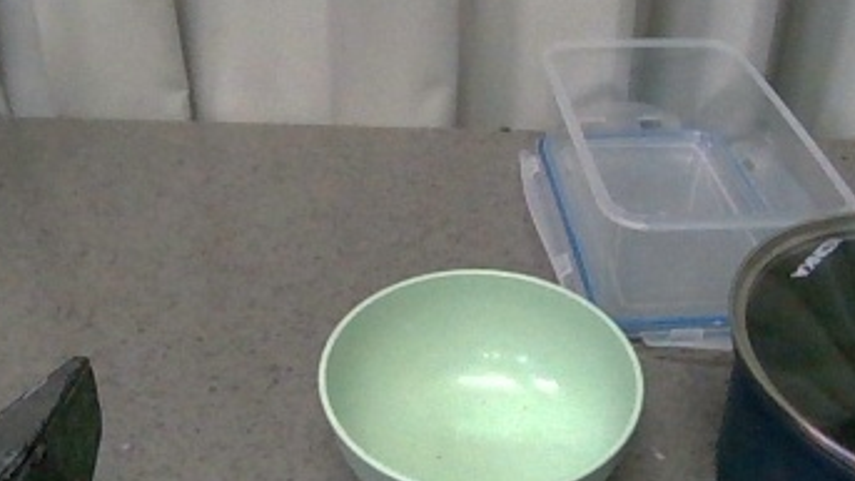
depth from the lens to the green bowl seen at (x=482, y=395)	46 centimetres.
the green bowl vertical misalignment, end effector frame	Down 26 centimetres.
